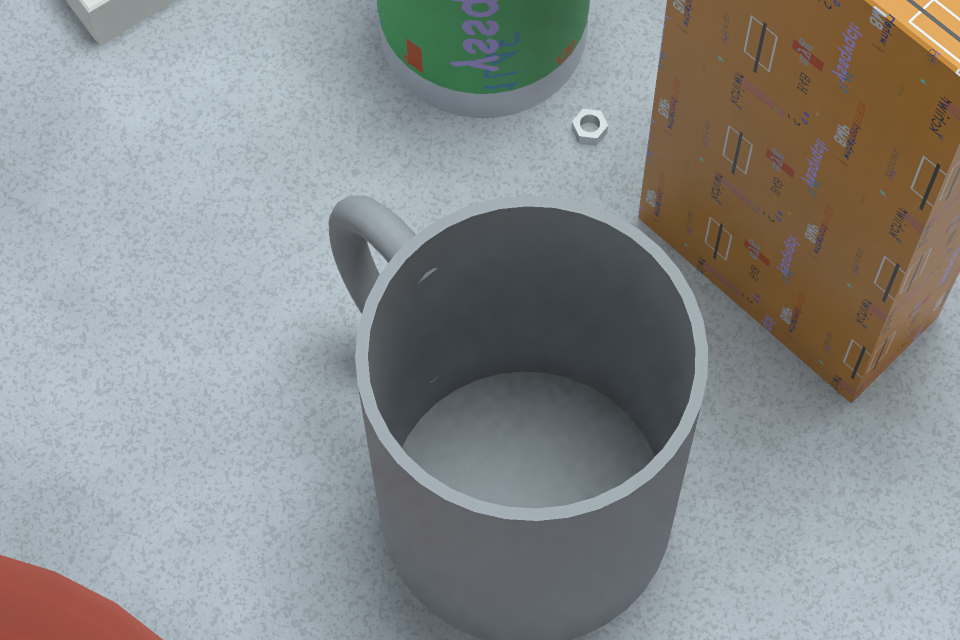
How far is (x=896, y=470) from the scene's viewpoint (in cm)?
60.0

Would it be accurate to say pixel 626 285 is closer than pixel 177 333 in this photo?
Yes

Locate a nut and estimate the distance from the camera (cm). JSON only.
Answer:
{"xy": [589, 118], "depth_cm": 64.4}

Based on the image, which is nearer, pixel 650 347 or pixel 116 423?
pixel 650 347

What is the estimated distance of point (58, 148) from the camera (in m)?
0.644

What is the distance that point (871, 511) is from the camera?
59.5cm

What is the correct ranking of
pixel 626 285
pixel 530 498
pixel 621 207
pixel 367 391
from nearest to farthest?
pixel 367 391
pixel 626 285
pixel 530 498
pixel 621 207

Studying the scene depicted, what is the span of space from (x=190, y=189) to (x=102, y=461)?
9.0 centimetres

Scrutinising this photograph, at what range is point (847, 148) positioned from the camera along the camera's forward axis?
50.4 centimetres

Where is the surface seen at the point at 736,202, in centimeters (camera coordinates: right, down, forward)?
(7.0, -3.2, 57.2)

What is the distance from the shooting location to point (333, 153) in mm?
643

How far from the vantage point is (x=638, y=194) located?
2.087 ft

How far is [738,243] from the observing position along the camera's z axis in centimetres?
59.0

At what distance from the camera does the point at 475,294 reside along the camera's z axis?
55.3 centimetres

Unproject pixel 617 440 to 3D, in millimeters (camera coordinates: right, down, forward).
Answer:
(39, 34, 600)

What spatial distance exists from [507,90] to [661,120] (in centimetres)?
7.5

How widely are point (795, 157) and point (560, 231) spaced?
62 millimetres
